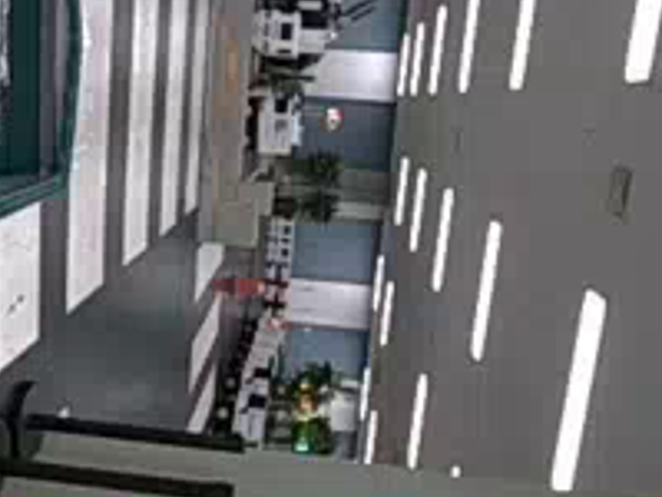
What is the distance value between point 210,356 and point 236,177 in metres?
2.18

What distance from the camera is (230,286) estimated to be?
31.621 ft

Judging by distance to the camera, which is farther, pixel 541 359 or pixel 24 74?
pixel 541 359

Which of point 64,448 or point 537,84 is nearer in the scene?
point 64,448

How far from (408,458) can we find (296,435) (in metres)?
2.15

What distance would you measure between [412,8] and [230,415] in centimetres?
702.2

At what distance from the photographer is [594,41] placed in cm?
469.4

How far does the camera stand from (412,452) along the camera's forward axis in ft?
29.15

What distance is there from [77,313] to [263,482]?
3.872 ft

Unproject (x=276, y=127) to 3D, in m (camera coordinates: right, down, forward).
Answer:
(-0.714, -1.525, 9.062)

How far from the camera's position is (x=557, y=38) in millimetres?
5409

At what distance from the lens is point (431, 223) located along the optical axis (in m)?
9.62

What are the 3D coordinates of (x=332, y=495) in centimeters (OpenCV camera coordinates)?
(-0.3, 97.4, 285.9)

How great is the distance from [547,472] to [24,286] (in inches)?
137.25

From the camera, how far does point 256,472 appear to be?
297.2 cm

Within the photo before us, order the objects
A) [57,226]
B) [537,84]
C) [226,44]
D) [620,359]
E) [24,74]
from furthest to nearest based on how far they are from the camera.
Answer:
1. [226,44]
2. [537,84]
3. [620,359]
4. [57,226]
5. [24,74]

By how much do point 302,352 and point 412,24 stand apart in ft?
19.08

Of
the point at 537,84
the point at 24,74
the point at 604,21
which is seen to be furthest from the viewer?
the point at 537,84

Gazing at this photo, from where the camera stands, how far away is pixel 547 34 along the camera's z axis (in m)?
5.64

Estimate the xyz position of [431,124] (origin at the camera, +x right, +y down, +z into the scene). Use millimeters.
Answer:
(1378, -1759, 10474)

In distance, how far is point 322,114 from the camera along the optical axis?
1240.1 centimetres

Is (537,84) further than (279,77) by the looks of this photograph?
No

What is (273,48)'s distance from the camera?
28.959ft
